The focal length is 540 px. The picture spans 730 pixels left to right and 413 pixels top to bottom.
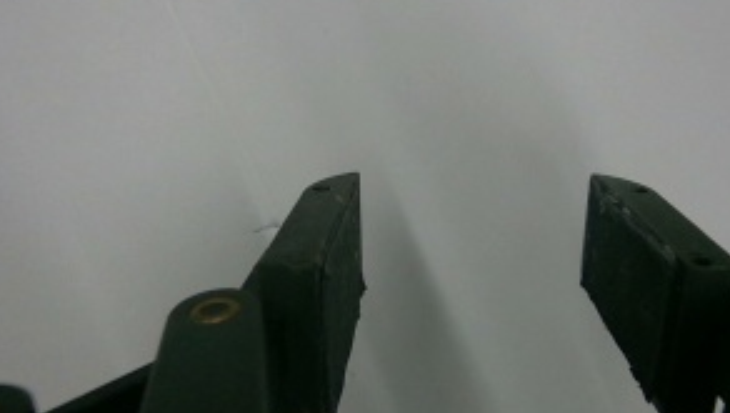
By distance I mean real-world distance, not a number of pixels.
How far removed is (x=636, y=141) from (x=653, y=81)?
0.070 feet

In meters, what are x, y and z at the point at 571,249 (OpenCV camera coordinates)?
(0.057, 0.012, 0.144)

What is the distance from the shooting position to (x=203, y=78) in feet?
0.458

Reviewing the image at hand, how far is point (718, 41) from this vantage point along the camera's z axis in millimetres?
162

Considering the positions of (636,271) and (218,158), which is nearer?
(636,271)

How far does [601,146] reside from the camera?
150 mm

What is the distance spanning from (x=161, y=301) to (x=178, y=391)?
78 mm

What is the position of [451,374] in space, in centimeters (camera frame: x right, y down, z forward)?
(2.2, 4.1, 13.5)

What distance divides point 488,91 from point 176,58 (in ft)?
0.269

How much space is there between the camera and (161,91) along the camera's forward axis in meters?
0.138

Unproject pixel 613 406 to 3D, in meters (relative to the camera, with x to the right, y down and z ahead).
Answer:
(0.066, 0.053, 0.138)

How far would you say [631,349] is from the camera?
0.082 m

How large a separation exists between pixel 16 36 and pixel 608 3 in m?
0.161

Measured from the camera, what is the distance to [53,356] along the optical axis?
12.7cm

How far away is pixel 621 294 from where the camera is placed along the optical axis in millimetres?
85

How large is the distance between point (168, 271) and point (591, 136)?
0.385ft

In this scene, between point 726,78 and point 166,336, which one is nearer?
point 166,336

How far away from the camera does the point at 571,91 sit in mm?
152

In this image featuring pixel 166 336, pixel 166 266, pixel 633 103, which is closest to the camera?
pixel 166 336

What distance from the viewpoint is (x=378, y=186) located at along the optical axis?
5.51 inches

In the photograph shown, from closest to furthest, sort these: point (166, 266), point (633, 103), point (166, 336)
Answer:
point (166, 336), point (166, 266), point (633, 103)

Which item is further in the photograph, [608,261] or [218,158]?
[218,158]
